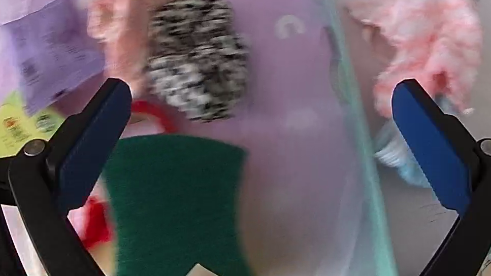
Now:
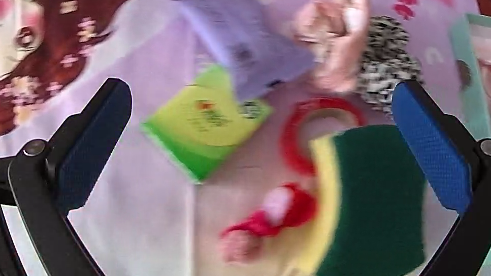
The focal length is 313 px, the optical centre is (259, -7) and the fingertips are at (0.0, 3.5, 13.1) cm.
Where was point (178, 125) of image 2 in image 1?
out of view
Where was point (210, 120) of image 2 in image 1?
[16, 136]
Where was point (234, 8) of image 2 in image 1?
[39, 22]
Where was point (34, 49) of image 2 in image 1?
out of view
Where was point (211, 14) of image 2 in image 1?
[18, 34]
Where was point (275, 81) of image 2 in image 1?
[61, 92]
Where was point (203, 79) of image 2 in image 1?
[10, 98]
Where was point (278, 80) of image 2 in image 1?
[63, 90]
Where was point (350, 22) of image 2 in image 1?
[118, 14]
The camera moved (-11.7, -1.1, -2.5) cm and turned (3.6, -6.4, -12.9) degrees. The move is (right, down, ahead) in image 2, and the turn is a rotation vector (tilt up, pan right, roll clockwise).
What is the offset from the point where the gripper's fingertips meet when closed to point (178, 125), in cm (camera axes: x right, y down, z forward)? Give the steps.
Same point in image 1: out of view, so can't triangulate
Depth ≈ 15.8 cm
Right of the camera ≈ -4.5 cm
Down from the camera ≈ 7.3 cm
From the fingertips = (right, down, depth) − fingertips = (-4.5, 7.3, 15.8) − (0.0, 3.5, 13.1) = (-4.5, 3.8, 2.7) cm
Between the fingers? no
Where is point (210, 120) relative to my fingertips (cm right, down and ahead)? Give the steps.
Same point in image 1: (16, 136)
Lens distortion: too large to triangulate
Depth ≈ 16.4 cm
Right of the camera ≈ -2.7 cm
Down from the camera ≈ 7.1 cm
From the fingertips = (right, down, depth) − fingertips = (-2.7, 7.1, 16.4) − (0.0, 3.5, 13.1) = (-2.7, 3.6, 3.3) cm
Between the fingers? no
